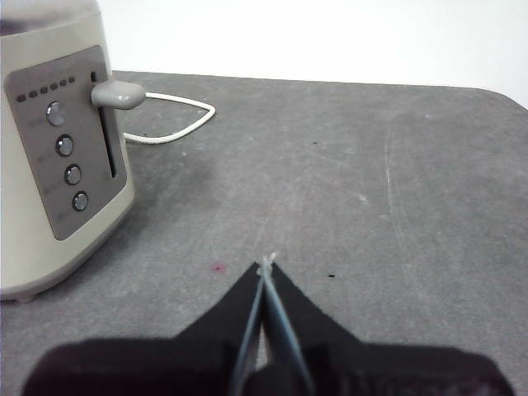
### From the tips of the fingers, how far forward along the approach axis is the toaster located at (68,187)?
roughly 11.0 cm

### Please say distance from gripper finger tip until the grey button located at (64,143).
roughly 16.8 cm

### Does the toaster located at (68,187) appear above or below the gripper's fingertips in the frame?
above

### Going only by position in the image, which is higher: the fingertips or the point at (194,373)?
the fingertips

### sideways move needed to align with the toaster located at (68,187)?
left by 12.8 cm

